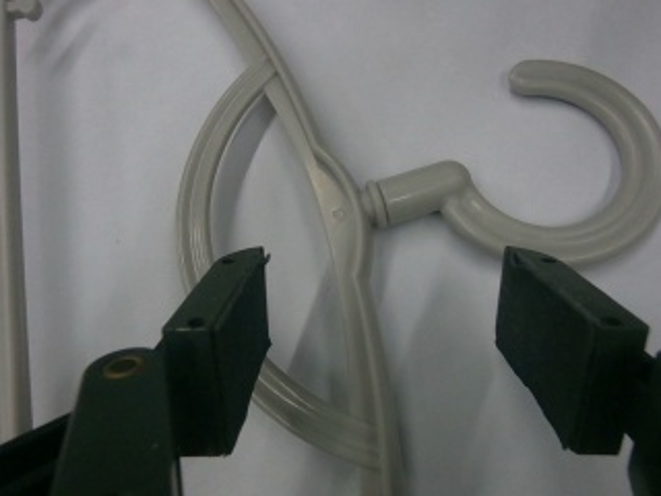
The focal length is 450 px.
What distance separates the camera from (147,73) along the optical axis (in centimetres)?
16.8

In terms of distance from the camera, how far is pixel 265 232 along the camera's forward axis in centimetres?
13.8

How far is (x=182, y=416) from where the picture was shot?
0.069 metres

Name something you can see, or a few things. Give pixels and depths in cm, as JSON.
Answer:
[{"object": "hook", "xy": [624, 195], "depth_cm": 11.6}]

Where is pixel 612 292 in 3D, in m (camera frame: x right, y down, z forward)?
(0.073, 0.011, 0.112)

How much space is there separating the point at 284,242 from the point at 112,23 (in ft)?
0.402

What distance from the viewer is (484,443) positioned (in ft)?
0.351

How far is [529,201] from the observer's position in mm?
124

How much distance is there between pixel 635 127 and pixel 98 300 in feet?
0.544

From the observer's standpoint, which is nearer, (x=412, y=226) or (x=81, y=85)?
(x=412, y=226)

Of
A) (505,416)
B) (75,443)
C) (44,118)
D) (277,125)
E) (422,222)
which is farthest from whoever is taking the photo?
(44,118)

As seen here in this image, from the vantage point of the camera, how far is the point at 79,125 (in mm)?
166

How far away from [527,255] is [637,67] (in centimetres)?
8.9

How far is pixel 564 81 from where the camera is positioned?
0.129 m

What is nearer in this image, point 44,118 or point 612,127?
point 612,127

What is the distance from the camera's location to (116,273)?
0.143 meters

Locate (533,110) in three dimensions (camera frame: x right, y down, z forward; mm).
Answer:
(62, -42, 133)
